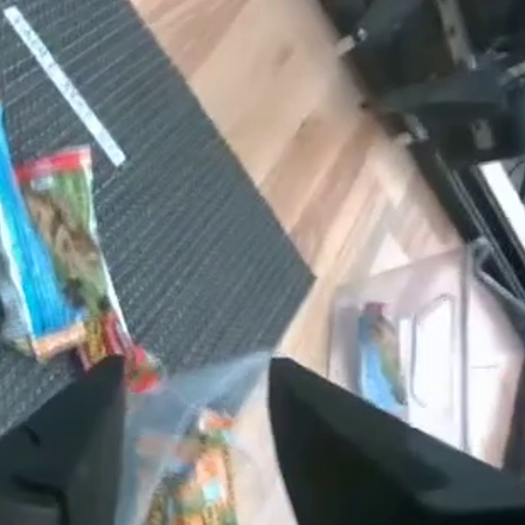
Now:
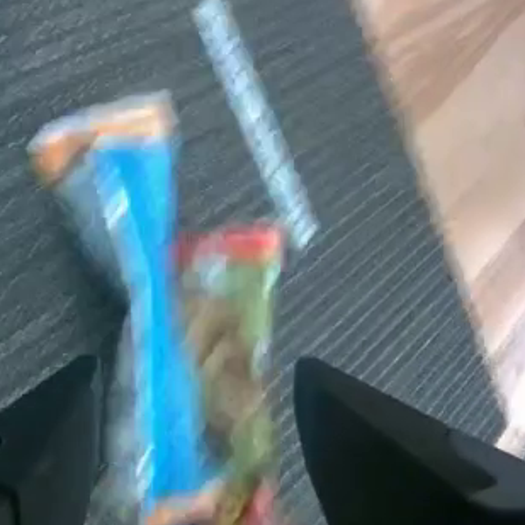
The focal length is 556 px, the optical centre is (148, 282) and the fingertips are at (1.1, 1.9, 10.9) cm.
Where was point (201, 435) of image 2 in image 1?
[61, 289]
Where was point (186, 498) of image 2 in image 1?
[62, 331]
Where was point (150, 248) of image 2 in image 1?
out of view
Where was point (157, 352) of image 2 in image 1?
[17, 231]
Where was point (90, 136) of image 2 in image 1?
out of view
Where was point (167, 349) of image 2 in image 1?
[24, 228]
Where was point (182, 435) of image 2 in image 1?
[48, 290]
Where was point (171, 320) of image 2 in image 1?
[23, 210]
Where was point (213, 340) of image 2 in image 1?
[56, 223]
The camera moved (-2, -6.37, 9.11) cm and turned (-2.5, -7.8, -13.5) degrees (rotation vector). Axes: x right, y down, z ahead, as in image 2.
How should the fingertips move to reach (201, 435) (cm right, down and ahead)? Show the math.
Same point in image 1: (61, 289)
Lens distortion: small
With the camera's turn undone = (61, 289) rotated by (2.5, 7.8, 13.5) degrees = (140, 254)
Parallax in y = 254 - 435 = -181 px
Pixels from centre = 254 - 282 = -28 px
Depth = (focal length * move down - pixels from centre * move ahead) / parallax = (556 * (-6.37) - (-28) * 9.11) / (-181) = (-3541.72 - (-255.08)) / (-181) = -3286.64 / (-181) = 18.2 cm
Right of the camera = (x - centre x) * depth / focal length = (201 - 148) * 18.2 / 556 = 1.7 cm
Down from the camera = (y - centre y) * depth / focal length = (435 - 282) * 18.2 / 556 = 5.0 cm
From the fingertips = (right, down, depth) - fingertips = (1.7, 5.0, 18.2) - (1.1, 1.9, 10.9) = (0.6, 3.1, 7.3) cm
Between the fingers? no
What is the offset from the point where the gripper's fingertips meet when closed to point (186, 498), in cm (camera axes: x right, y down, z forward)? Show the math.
Same point in image 1: (62, 331)
Lens distortion: small
With the camera's turn undone = (62, 331) rotated by (2.5, 7.8, 13.5) degrees = (132, 294)
Parallax in y = 294 - 498 = -204 px
Pixels from centre = 294 - 282 = 12 px
Depth = (focal length * move down - pixels from centre * move ahead) / parallax = (556 * (-6.37) - 12 * 9.11) / (-204) = (-3541.72 - 109.32) / (-204) = -3651.04 / (-204) = 17.9 cm
Right of the camera = (x - centre x) * depth / focal length = (186 - 148) * 17.9 / 556 = 1.2 cm
Down from the camera = (y - centre y) * depth / focal length = (498 - 282) * 17.9 / 556 = 7.0 cm
From the fingertips = (right, down, depth) - fingertips = (1.2, 7.0, 17.9) - (1.1, 1.9, 10.9) = (0.1, 5.1, 7.0) cm
Between the fingers? no
